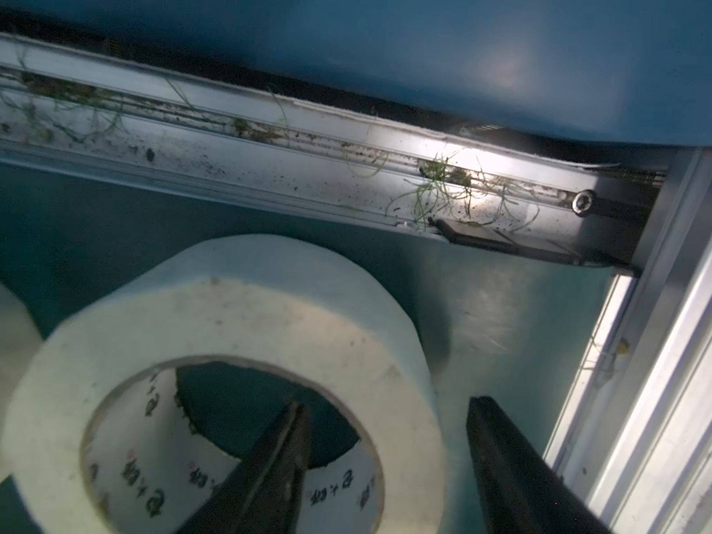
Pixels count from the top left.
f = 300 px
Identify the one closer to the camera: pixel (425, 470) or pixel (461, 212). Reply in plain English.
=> Comparing pixel (425, 470) and pixel (461, 212), the smaller distance from the camera belongs to pixel (425, 470).
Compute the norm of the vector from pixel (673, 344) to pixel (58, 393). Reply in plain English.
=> Pixel (673, 344) and pixel (58, 393) are 8.0 inches apart.
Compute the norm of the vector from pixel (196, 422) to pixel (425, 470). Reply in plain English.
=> A straight line from pixel (196, 422) to pixel (425, 470) would be 3.7 inches long.
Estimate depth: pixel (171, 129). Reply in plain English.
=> The range from the camera to pixel (171, 129) is 5.2 inches.
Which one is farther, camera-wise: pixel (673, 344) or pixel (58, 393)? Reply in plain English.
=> Of pixel (673, 344) and pixel (58, 393), the one with the larger depth is pixel (673, 344).
